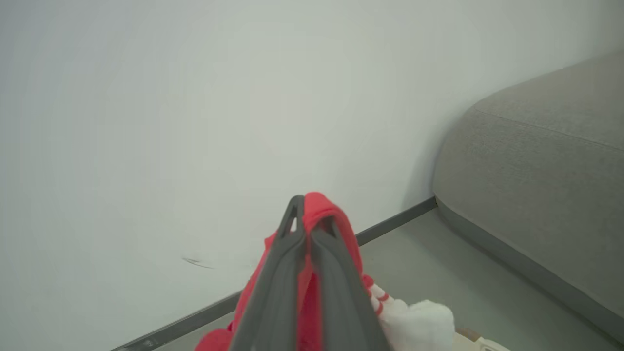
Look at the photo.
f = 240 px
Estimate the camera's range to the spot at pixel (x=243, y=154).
around 38.4 centimeters
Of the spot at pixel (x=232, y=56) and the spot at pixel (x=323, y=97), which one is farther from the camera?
the spot at pixel (x=323, y=97)
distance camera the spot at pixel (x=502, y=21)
around 48.3 centimeters
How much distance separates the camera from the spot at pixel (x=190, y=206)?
around 38.6 centimeters
